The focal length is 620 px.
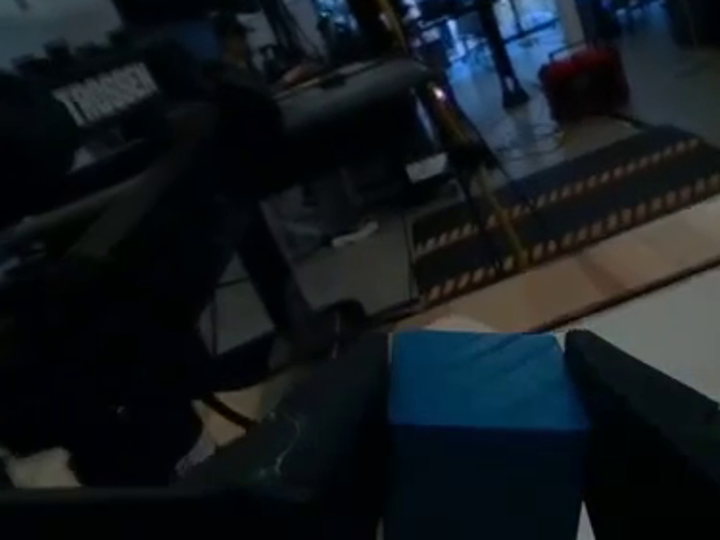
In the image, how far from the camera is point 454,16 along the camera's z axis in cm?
366.3

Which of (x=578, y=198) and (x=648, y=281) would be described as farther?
(x=578, y=198)

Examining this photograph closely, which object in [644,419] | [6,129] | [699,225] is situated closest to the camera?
[644,419]

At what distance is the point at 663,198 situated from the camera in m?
2.058

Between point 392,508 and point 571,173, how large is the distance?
8.976 feet

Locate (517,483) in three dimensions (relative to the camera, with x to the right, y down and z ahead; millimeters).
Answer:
(22, 29, 85)

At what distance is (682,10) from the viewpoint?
3.514 m

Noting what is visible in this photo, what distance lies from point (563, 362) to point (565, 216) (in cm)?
228.4

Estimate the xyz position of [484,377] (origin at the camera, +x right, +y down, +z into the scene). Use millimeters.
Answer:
(19, 16, 92)

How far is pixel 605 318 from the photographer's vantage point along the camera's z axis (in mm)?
257

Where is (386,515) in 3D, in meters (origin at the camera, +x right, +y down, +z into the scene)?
(0.004, 0.035, 0.090)

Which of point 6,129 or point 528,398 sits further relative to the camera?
point 6,129

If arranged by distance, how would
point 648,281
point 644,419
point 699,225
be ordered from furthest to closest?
point 699,225
point 648,281
point 644,419

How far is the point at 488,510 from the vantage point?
0.087m

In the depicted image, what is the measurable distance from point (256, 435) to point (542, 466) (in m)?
0.039

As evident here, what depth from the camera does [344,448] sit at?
0.070 metres

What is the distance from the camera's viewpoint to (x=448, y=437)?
0.084 metres

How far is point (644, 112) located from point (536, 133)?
23.13 inches

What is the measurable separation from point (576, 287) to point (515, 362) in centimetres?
31.5

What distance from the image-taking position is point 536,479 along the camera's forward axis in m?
0.085

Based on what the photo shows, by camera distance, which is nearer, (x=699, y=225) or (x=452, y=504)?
(x=452, y=504)

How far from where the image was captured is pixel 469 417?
3.32 inches

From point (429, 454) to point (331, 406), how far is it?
0.017 meters
